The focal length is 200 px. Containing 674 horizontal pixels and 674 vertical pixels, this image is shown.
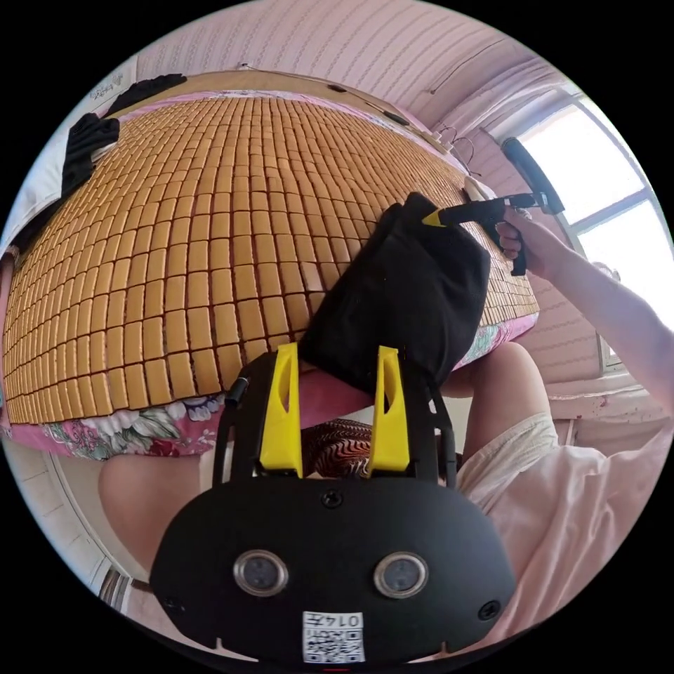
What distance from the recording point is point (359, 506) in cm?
4.4

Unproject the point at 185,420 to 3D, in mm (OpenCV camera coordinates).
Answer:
(-141, 69, 139)

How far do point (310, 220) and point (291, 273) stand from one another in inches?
3.53

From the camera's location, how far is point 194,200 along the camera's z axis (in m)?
0.17

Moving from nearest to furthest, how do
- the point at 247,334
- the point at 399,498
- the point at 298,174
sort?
the point at 399,498
the point at 247,334
the point at 298,174

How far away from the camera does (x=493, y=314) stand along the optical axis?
0.39 metres

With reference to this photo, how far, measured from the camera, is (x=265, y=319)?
18.0cm

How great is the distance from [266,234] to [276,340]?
0.415 ft

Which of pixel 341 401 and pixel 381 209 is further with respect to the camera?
pixel 381 209

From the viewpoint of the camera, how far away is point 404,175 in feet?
1.25

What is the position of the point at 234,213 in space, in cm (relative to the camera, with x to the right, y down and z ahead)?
(-12.7, -15.5, 18.5)

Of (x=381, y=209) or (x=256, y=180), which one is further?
(x=381, y=209)

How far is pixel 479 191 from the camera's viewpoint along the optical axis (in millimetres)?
499

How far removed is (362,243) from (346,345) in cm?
15.3

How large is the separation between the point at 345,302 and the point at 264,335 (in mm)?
89

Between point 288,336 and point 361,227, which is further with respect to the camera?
point 361,227

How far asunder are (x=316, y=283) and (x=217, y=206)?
0.532 feet

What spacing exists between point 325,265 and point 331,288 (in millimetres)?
31

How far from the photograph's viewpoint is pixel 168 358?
136 millimetres

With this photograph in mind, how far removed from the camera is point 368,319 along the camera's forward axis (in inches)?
8.16

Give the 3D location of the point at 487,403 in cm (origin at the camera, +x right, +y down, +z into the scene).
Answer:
(32.6, 13.1, 35.4)

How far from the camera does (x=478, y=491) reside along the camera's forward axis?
0.696 ft

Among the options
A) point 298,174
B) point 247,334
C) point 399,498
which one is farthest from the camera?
point 298,174
